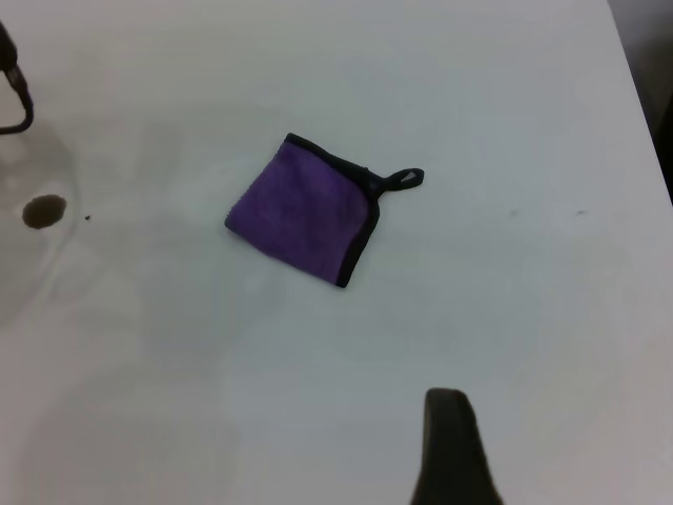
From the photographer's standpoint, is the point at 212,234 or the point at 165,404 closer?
the point at 165,404

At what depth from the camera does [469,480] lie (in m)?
0.092

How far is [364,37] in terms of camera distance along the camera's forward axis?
67.9 centimetres

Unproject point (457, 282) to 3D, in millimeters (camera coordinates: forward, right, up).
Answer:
(531, 105, -20)

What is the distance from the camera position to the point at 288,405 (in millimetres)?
473

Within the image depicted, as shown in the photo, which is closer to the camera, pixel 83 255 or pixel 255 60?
pixel 83 255

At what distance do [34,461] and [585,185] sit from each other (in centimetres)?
50.4

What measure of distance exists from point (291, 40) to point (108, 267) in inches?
12.27

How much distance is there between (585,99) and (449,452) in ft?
2.041

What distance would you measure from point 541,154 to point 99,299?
0.414 metres

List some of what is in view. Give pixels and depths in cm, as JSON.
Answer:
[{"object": "rag", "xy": [300, 217], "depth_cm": 54.8}, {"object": "stain", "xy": [44, 211], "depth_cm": 55.5}]

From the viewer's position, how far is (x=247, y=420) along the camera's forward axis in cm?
46.7

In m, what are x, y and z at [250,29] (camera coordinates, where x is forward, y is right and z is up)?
(0.680, -0.085, 0.241)

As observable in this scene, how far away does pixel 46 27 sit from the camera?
0.671m

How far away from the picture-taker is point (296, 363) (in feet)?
1.608

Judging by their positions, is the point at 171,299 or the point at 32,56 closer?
the point at 171,299

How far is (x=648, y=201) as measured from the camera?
580mm

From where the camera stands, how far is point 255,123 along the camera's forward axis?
24.18 inches
